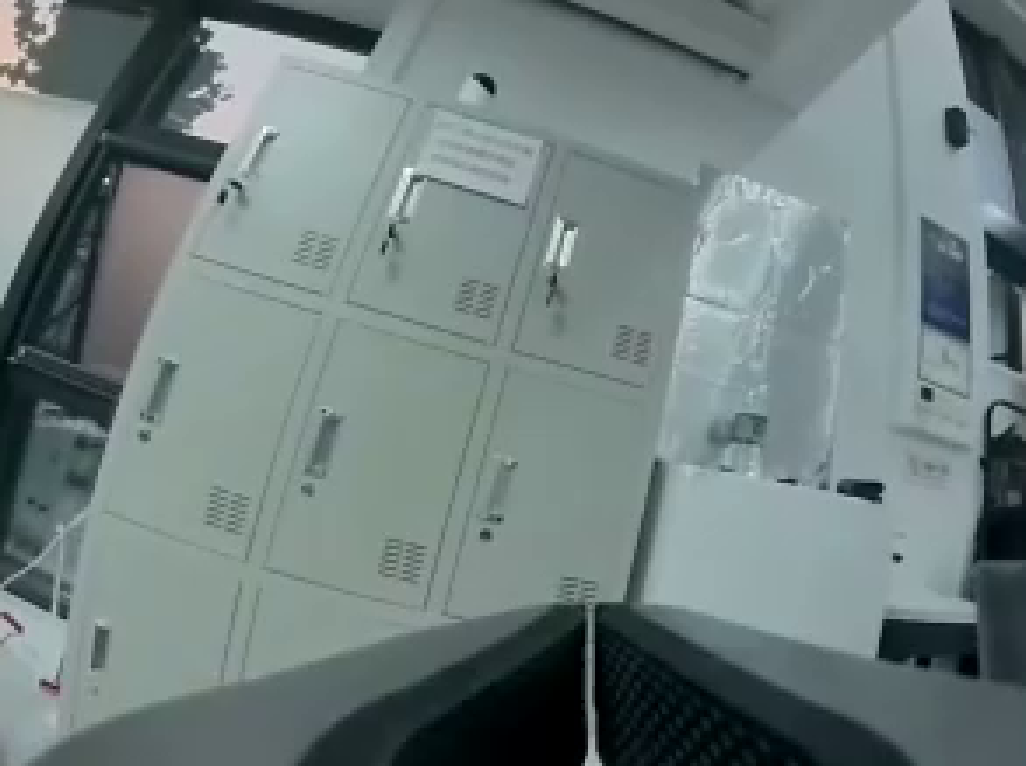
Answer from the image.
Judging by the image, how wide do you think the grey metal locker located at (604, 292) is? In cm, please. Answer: 27.3 centimetres
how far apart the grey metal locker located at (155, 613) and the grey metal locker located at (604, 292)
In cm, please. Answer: 94.1 centimetres
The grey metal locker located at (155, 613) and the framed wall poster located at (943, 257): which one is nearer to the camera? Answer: the grey metal locker
